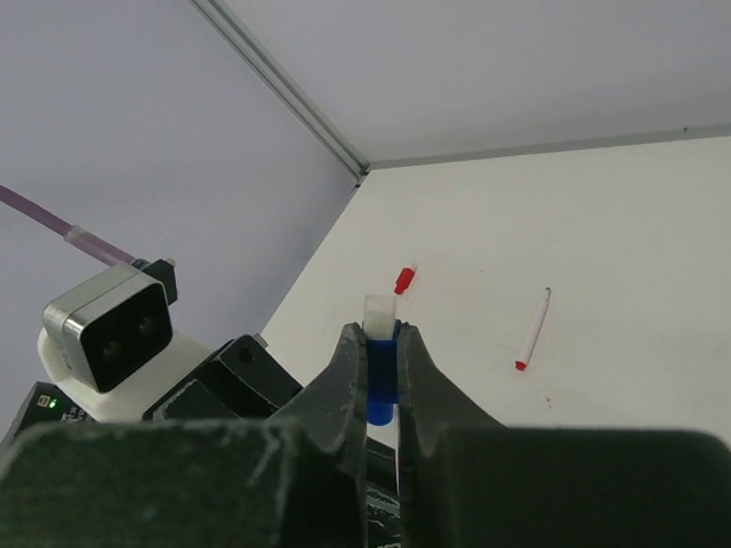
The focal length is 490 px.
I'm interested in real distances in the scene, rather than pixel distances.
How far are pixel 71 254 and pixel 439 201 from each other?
49.9cm

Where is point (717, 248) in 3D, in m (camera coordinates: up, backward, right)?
(0.020, -0.372, 0.278)

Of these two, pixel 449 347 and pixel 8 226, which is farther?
pixel 8 226

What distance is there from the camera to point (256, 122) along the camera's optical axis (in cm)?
81.1

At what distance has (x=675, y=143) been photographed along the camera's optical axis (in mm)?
463

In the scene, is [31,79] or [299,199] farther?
[299,199]

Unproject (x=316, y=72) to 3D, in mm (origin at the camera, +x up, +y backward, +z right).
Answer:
(303, -748, -72)

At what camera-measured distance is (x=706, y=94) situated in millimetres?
430

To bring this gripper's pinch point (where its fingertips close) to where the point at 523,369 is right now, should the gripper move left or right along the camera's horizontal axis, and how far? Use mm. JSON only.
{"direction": "right", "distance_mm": 131}

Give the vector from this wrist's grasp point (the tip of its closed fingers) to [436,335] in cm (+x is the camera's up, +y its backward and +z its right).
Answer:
(-4.5, -36.3, 6.9)

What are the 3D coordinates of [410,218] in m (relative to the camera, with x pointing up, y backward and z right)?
(0.076, -0.678, 0.063)

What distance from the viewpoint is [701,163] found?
428 millimetres

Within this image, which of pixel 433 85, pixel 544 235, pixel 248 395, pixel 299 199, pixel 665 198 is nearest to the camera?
pixel 248 395

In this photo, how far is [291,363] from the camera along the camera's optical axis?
2.132ft

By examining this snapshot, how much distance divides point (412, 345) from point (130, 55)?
73.0cm

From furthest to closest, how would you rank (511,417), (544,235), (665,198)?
(544,235), (665,198), (511,417)

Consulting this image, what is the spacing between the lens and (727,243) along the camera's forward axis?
1.215 ft

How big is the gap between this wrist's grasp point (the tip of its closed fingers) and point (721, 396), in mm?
288

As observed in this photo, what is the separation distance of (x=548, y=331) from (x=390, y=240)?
29.7 cm

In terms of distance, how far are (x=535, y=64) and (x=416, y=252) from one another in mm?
251

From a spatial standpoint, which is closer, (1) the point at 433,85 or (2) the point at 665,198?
(2) the point at 665,198

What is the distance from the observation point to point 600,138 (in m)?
0.540

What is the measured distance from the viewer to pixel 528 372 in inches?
16.36

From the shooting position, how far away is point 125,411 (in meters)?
0.217

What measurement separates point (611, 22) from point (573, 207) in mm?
170

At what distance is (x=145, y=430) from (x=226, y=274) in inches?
31.84

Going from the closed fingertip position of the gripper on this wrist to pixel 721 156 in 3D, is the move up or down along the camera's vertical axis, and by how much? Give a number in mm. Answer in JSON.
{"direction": "up", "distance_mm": 123}
